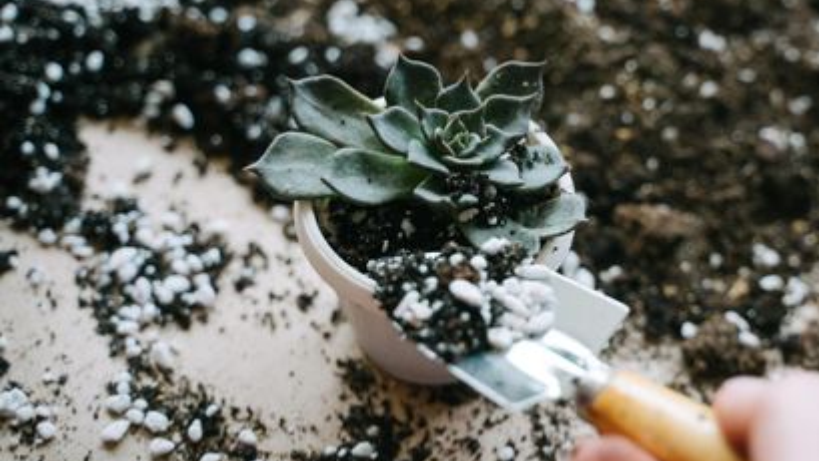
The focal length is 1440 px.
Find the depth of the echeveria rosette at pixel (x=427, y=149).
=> about 407 millimetres
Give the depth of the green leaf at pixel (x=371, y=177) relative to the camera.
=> about 405 millimetres
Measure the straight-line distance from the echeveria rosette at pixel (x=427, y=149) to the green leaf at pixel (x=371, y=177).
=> about 18 millimetres
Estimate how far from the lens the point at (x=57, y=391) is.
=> about 445 millimetres
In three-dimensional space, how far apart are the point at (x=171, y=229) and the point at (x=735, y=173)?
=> about 198 millimetres
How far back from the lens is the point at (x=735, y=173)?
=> about 513 millimetres
